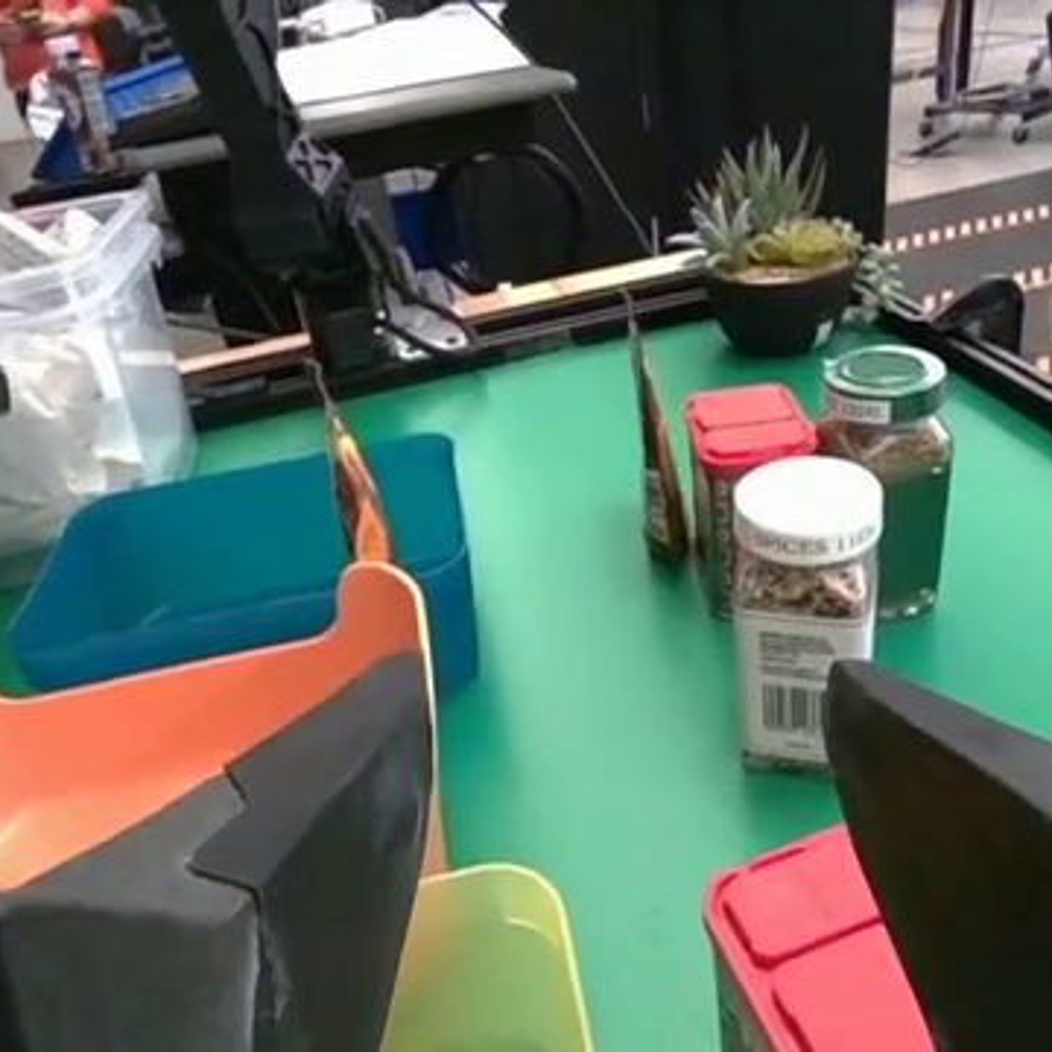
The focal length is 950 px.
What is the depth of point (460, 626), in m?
0.386
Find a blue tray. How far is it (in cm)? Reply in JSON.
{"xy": [194, 568], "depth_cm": 48.1}
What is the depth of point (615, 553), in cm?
48.2
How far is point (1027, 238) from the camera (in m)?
3.471
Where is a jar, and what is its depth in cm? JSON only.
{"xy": [810, 507], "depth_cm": 28.8}
